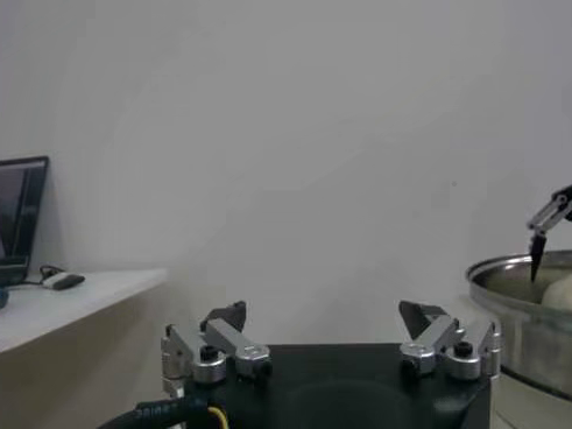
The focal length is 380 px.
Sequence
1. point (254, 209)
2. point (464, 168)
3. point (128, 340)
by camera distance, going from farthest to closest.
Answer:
point (128, 340)
point (254, 209)
point (464, 168)

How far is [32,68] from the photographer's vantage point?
0.789m

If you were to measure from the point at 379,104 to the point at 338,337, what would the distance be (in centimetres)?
42.8

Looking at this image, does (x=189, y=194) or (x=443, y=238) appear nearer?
(x=443, y=238)

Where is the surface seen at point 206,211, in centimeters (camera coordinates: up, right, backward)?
(0.5, -14.9, -73.5)

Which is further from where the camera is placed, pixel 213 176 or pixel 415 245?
pixel 213 176

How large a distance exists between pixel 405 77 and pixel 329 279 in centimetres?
38.1

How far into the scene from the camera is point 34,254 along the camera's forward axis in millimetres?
814

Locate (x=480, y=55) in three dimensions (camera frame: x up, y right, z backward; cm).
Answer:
(26.9, 33.0, -63.0)

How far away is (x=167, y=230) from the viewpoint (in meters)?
0.752

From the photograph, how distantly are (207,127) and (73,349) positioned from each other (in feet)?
1.754

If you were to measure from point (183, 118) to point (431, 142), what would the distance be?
0.457 m

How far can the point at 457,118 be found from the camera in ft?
2.110

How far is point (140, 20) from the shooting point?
2.431ft

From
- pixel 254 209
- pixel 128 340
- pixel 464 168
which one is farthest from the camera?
pixel 128 340

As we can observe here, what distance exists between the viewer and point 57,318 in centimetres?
46.9

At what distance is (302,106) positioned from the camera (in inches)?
27.24

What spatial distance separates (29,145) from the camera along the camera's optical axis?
798 mm

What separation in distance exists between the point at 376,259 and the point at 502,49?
1.358 ft

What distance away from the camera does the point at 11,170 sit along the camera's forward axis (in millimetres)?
798

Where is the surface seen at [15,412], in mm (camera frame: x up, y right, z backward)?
(-423, -579, -838)

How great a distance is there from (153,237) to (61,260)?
209 mm

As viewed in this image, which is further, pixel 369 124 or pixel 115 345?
pixel 115 345
